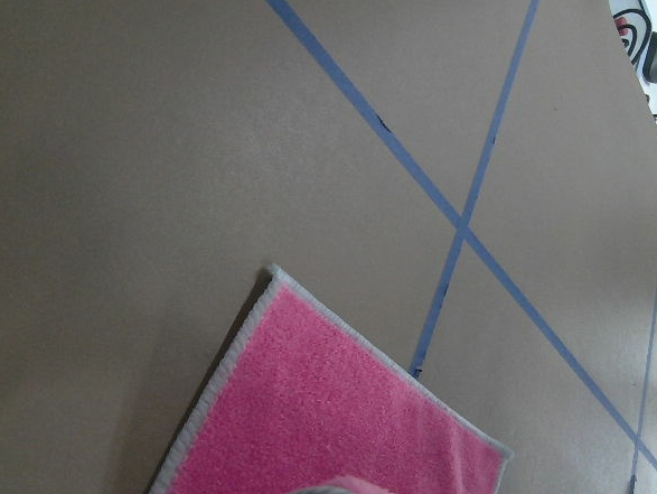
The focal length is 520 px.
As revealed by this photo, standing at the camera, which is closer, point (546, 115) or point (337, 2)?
point (337, 2)

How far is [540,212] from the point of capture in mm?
440

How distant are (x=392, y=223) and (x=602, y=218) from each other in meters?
0.337

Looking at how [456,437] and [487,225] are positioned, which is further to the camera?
[487,225]

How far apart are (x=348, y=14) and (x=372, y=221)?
117 millimetres

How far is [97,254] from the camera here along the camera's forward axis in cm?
19.2

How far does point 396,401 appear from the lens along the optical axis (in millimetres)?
292

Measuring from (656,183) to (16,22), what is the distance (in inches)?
28.53

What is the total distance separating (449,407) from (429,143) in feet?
0.557

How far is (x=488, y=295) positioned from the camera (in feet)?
1.226

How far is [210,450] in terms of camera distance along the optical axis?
0.698 feet

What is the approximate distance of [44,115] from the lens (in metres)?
0.183

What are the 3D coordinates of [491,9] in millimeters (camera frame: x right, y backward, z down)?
(127, -406, -184)

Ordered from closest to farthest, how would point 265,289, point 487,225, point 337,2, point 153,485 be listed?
point 153,485
point 265,289
point 337,2
point 487,225

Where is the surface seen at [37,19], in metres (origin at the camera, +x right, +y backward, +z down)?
(-0.103, -0.183, -0.080)

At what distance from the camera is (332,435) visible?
0.848 feet

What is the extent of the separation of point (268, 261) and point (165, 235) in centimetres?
5.2

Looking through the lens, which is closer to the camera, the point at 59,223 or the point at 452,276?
the point at 59,223

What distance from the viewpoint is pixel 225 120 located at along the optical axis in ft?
0.766

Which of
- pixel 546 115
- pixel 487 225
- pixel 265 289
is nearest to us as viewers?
pixel 265 289

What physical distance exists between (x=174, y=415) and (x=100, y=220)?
8.2cm

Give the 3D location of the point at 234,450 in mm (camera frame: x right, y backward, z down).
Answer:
(-40, -220, 87)

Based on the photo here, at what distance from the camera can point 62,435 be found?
0.179m
